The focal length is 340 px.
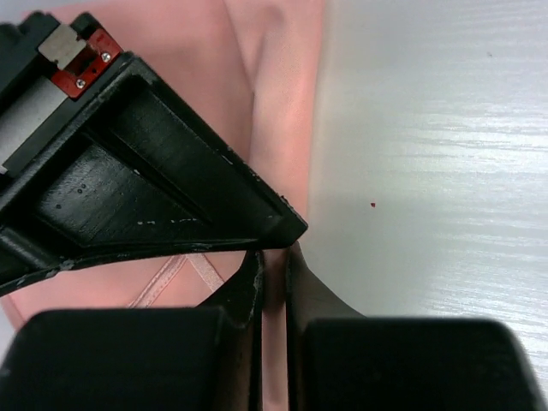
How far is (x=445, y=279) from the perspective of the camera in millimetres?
134

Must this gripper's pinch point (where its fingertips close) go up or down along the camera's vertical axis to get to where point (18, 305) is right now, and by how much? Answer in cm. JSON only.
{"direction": "down", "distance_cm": 4.9}

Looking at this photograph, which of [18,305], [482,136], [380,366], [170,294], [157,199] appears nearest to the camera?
[380,366]

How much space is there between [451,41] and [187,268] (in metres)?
0.159

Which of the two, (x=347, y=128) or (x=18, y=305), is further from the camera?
(x=18, y=305)

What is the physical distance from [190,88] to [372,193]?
4.21 inches

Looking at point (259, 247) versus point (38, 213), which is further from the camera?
point (259, 247)

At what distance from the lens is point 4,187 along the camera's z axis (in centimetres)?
8.7

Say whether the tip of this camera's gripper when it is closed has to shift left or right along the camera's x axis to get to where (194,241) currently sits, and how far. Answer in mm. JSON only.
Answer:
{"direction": "left", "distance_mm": 27}

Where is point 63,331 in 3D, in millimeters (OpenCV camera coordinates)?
(-21, 12, 33)

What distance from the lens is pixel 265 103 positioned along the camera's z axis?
150 mm

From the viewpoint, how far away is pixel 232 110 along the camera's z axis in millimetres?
166

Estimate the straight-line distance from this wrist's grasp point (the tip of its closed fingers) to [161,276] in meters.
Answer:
0.074

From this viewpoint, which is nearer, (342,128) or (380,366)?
(380,366)

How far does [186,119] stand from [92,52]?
29 millimetres

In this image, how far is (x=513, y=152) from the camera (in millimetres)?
125

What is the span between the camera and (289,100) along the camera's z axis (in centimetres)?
14.8

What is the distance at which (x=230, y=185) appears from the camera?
4.50 inches

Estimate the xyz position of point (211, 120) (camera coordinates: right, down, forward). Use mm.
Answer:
(-34, -44, 170)

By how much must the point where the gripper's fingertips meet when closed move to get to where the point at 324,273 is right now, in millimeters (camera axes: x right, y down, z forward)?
(23, 12, 3)

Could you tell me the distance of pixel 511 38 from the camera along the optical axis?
12.4cm

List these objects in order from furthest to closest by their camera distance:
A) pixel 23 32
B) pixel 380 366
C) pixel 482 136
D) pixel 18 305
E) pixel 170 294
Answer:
pixel 18 305
pixel 170 294
pixel 482 136
pixel 23 32
pixel 380 366

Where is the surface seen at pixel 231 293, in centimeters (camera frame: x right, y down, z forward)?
(-1.3, 2.3, 9.1)

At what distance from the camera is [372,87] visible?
143 mm

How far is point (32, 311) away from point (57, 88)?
0.200 meters

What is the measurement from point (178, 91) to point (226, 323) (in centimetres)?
16.6

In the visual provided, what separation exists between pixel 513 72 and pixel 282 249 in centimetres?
11.0
